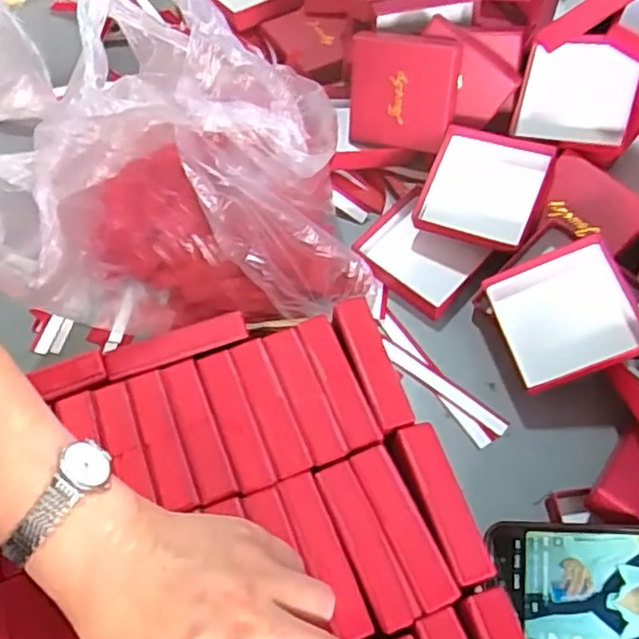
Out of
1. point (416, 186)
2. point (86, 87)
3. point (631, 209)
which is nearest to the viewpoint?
point (86, 87)

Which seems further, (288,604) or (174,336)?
(174,336)

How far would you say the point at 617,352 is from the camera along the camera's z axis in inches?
17.93

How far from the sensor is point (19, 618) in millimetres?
339

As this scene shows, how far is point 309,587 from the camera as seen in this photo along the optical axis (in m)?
0.301

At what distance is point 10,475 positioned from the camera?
28.3 centimetres

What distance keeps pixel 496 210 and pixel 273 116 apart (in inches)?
8.97

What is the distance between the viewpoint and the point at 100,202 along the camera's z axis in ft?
1.424

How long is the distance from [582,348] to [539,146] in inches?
7.09

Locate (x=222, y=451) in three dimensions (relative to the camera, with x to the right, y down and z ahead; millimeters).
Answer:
(-56, 77, 382)

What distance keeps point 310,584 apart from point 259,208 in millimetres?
239

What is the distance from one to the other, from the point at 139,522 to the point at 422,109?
42.7cm

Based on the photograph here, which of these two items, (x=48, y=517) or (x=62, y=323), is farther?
(x=62, y=323)

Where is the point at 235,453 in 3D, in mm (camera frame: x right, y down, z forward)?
(-49, 78, 381)

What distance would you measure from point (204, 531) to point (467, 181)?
1.235 feet

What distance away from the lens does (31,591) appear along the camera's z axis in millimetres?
347

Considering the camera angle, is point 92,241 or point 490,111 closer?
point 92,241

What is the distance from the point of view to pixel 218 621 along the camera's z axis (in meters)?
0.277

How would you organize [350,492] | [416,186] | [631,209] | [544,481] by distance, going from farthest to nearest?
[416,186], [631,209], [544,481], [350,492]

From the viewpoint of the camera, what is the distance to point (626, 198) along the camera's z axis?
0.522 m

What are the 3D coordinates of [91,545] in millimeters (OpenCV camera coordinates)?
(-99, 99, 286)

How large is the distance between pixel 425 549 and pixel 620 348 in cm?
21.1

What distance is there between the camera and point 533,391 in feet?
1.568
